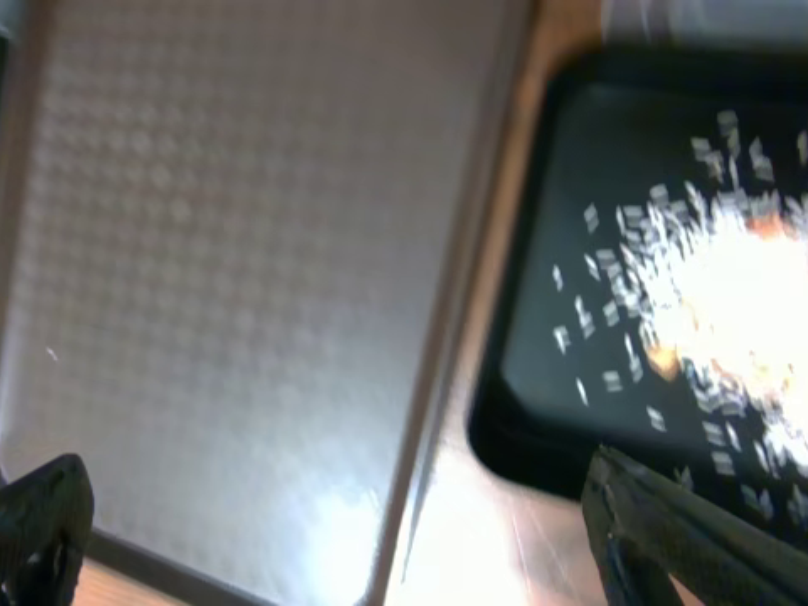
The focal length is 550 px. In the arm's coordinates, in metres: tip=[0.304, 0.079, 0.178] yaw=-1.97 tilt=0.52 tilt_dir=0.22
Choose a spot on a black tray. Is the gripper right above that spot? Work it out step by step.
Black tray: at (637, 100)
Going straight down, the gripper lands at: (446, 368)
Error right in the image ~ 0.083 m
Error up in the image ~ 0.124 m
Image right, in the arm's axes = (cos(yaw), sin(yaw)) = (cos(-1.97), sin(-1.97)) = (-0.389, -0.921)
Image up, in the arm's axes = (-sin(yaw), cos(yaw)) = (0.921, -0.389)
Move = error right * image right + error up * image up = 0.083 * (-0.389, -0.921) + 0.124 * (0.921, -0.389) = (0.082, -0.125) m
Target = tip + move = (0.304, 0.079) + (0.082, -0.125) = (0.386, -0.046) m
Distance to move = sqrt(0.082**2 + (-0.125)**2) = 0.149 m
Lined up (within 0.02 m)? 0.149 >= 0.02, so no
